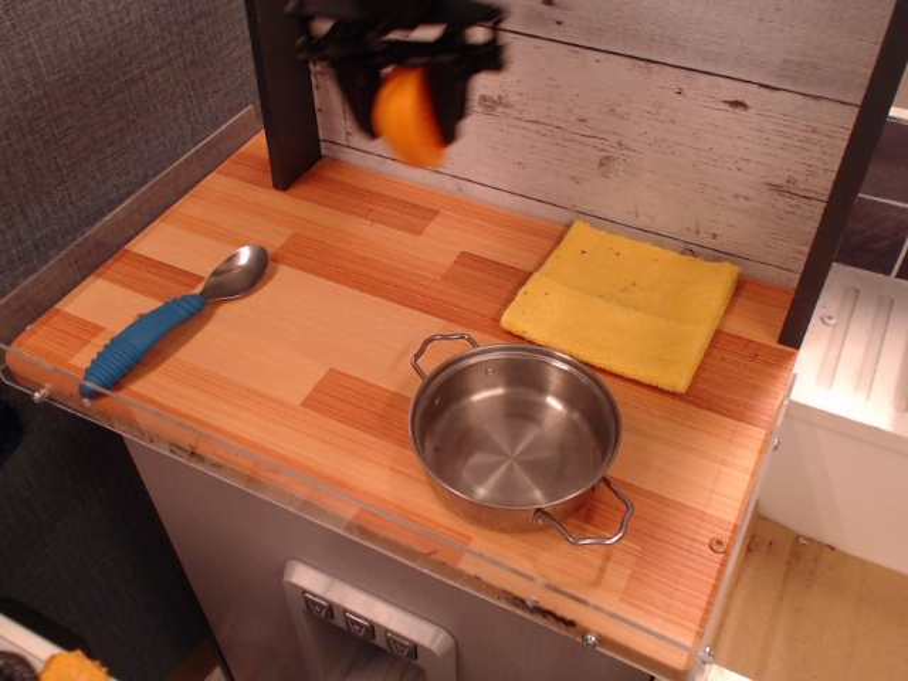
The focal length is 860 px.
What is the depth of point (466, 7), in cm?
38.4
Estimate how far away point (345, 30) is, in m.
0.403
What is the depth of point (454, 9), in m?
0.384
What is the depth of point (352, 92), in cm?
41.8
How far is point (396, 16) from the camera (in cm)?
38.2
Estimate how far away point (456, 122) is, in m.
0.417
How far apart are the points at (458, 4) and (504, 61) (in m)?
0.032
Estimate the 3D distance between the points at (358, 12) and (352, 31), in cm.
1.9
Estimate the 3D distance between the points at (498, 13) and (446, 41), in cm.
2.8
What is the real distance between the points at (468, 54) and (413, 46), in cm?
2.7
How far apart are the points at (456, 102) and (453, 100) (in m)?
0.002
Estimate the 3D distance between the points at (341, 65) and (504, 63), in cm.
7.7
